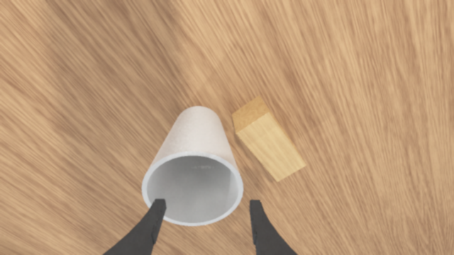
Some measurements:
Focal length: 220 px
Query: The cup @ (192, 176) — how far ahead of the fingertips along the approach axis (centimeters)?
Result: 5.7 centimeters.
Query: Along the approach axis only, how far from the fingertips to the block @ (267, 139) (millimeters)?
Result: 69 millimeters.
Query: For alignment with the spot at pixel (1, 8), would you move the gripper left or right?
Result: Left.
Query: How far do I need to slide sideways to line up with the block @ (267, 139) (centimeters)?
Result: 4.7 centimeters to the right.
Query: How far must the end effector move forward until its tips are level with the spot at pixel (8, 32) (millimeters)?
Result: 92 millimeters.
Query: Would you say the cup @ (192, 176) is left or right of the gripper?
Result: Left.
